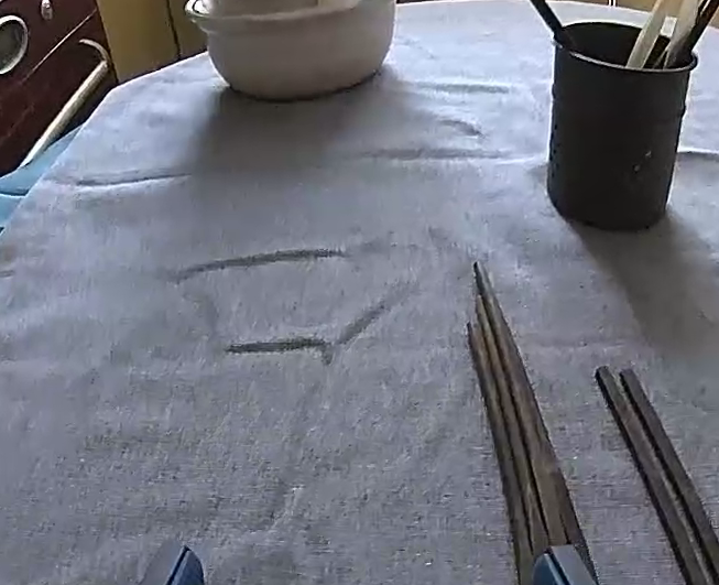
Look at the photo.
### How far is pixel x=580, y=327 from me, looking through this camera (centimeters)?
31.3 centimeters

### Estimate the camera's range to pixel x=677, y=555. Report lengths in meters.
0.217 meters

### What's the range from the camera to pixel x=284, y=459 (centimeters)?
27.0 centimeters

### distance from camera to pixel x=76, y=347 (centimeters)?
33.6 centimeters

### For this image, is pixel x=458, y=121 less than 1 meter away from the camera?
Yes

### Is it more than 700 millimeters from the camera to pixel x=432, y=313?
No

